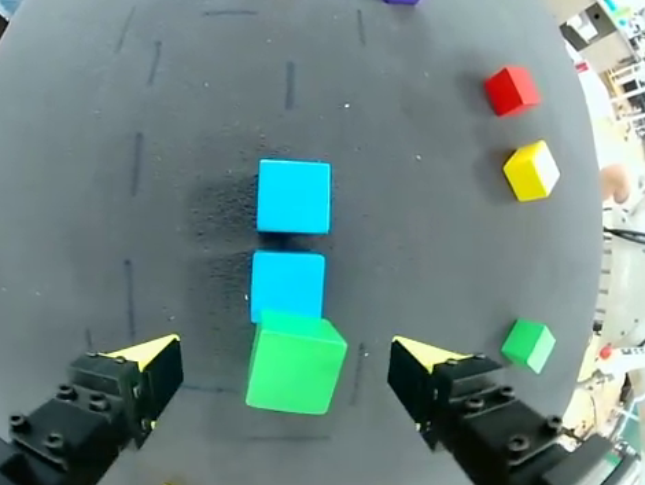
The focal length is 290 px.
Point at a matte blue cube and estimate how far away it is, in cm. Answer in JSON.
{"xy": [294, 187], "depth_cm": 11.9}
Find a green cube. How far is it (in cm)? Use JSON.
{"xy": [297, 359], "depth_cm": 9.0}
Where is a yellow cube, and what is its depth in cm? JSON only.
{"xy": [529, 184], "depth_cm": 14.5}
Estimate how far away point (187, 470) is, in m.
0.14
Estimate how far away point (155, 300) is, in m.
0.14
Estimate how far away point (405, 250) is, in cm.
15.4
